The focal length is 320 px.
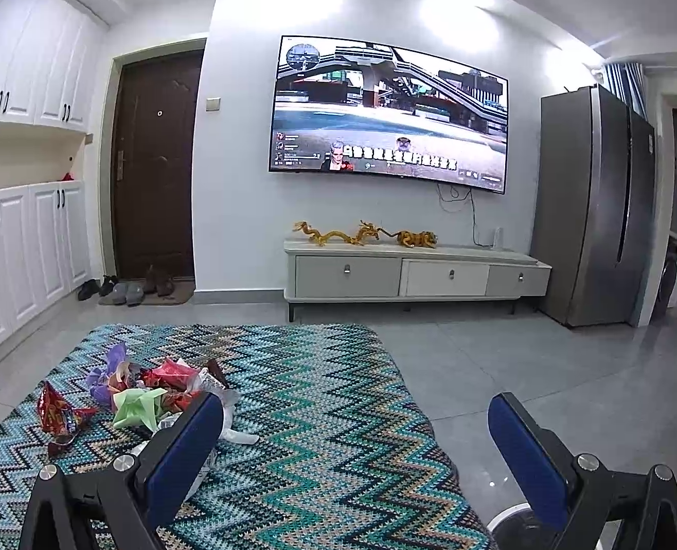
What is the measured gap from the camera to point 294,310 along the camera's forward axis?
187.8 centimetres

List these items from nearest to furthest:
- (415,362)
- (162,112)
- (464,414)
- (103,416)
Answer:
(103,416)
(464,414)
(415,362)
(162,112)

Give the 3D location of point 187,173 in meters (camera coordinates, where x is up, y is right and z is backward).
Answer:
(0.824, -1.197, -2.226)

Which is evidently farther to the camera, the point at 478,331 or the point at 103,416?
the point at 478,331

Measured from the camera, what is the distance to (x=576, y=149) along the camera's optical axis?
5.266 ft

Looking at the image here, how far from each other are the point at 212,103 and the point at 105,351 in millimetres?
1699

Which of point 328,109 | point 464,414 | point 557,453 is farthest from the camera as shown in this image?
point 328,109

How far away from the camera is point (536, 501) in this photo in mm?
59

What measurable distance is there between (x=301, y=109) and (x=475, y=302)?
177.2 cm

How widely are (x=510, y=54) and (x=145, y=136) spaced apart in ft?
9.626

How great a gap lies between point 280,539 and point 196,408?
19.4 centimetres

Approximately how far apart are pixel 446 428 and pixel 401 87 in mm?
1844

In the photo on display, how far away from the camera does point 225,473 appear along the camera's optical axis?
0.837 ft

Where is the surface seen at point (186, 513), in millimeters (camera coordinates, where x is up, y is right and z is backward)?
(-207, -141, -198)

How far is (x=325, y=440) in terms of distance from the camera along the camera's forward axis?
31.4 cm

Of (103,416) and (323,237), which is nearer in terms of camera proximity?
(103,416)

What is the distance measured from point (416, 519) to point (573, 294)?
217.0 centimetres

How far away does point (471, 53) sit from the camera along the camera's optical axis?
1702 mm

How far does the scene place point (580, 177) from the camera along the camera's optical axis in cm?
160.8

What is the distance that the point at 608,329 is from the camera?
5.867 ft

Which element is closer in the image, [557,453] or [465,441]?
[557,453]

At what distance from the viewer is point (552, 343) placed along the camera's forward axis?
5.178ft

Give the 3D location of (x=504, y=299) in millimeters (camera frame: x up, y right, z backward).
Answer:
(-153, 1137, -1956)
